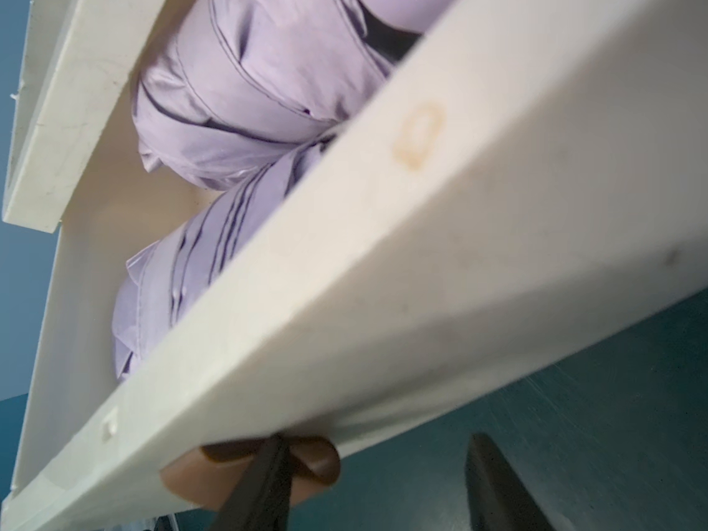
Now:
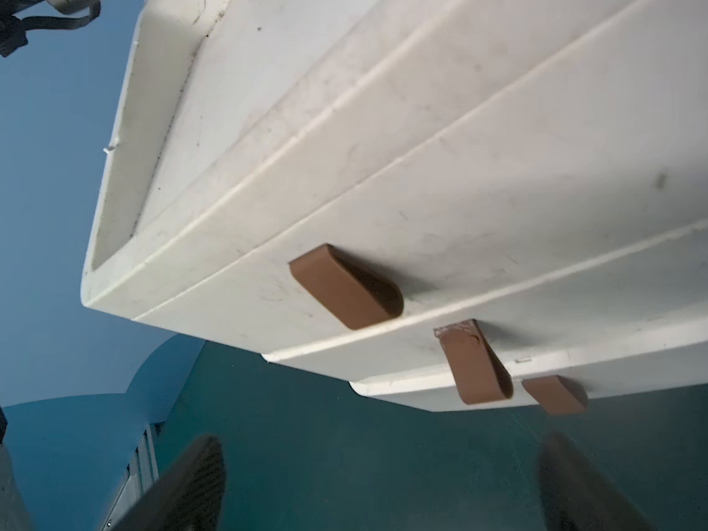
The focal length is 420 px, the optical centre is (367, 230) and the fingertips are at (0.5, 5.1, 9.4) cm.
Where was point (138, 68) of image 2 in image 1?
[36, 23]
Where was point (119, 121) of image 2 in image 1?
[23, 68]
